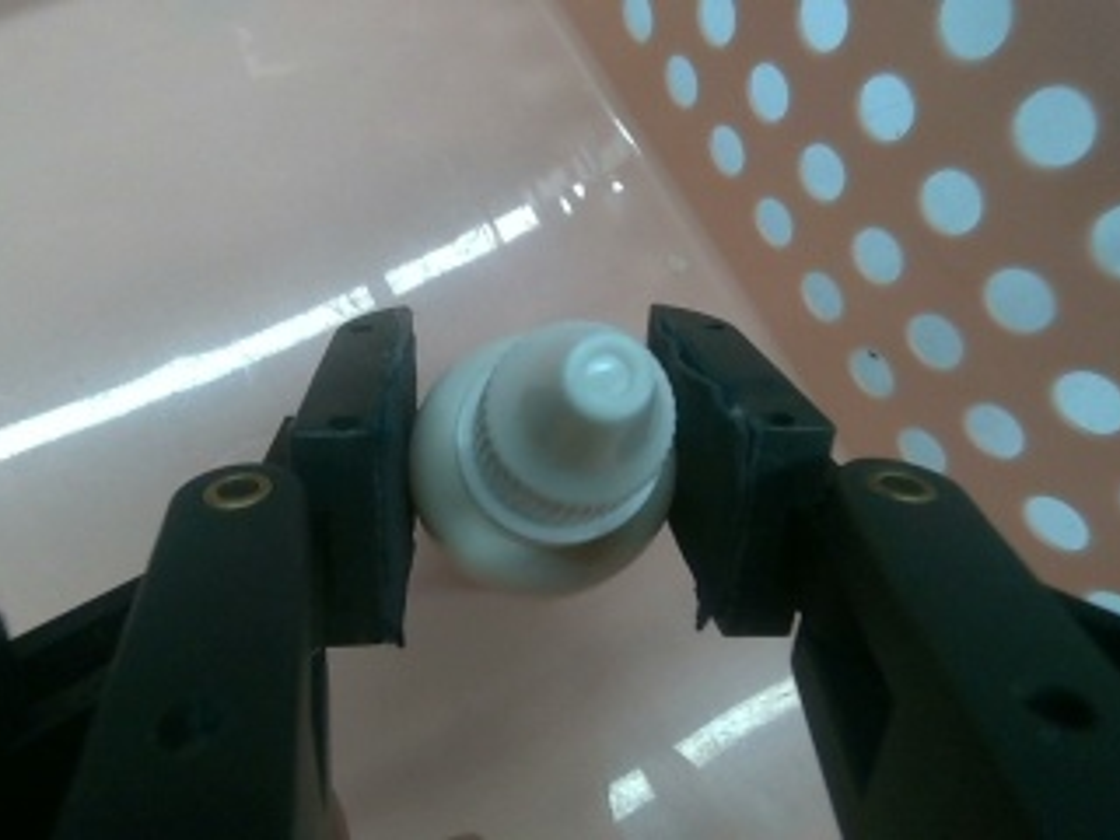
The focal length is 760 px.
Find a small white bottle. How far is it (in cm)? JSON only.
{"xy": [544, 463], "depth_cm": 8.3}
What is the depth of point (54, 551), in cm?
12.9
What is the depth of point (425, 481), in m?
0.10
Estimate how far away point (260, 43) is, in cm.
15.2
